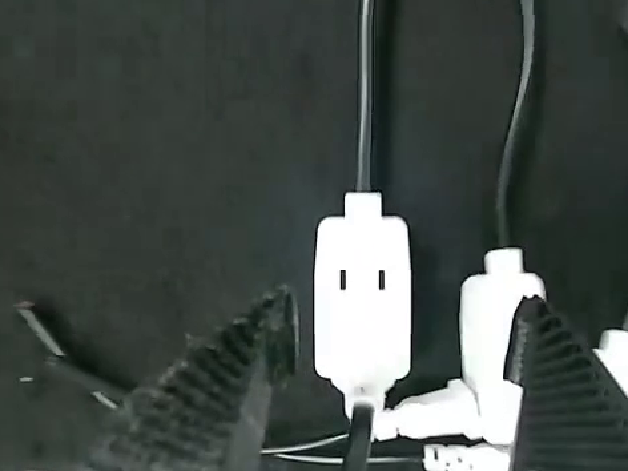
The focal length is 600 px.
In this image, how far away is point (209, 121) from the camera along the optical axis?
0.641 feet

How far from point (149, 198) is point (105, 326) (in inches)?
1.74

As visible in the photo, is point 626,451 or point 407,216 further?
point 407,216

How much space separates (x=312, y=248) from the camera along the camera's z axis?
7.66 inches

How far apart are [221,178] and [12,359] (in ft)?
0.299

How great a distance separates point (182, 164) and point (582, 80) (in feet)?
0.422

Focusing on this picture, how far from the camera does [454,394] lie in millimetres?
175

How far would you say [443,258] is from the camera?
0.191m

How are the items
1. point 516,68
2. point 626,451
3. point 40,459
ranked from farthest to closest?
point 40,459 > point 516,68 > point 626,451

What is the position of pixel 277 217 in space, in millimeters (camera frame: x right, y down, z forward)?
(-12, -6, 196)

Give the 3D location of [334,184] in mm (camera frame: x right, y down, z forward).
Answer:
(7, -16, 193)

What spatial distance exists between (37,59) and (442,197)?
0.137m

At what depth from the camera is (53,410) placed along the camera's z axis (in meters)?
0.206

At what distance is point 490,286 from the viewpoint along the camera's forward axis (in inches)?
6.64

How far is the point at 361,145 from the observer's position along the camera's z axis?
0.619 feet

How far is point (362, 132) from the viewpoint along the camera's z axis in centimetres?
18.8

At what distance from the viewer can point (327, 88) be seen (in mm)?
191

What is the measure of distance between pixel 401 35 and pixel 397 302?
87 mm

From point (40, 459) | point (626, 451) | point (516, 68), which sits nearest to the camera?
point (626, 451)

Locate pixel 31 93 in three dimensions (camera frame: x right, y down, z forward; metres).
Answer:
(-0.091, -0.046, 0.200)

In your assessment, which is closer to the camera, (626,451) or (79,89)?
(626,451)
